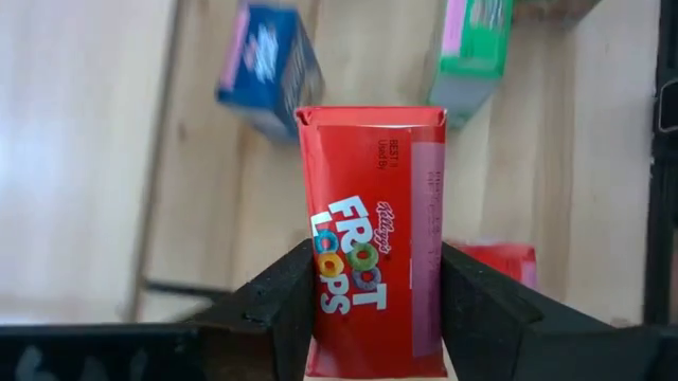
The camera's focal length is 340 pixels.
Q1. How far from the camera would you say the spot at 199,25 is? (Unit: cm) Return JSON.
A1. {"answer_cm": 35.8}

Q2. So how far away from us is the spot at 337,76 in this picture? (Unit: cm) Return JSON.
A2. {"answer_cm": 33.9}

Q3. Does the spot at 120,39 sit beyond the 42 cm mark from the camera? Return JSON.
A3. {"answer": false}

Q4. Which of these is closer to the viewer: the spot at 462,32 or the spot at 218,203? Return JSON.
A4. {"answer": "spot at 462,32"}

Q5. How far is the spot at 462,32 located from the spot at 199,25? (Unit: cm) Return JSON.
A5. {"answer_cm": 28.0}

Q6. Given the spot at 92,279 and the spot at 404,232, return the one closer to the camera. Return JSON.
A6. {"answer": "spot at 404,232"}

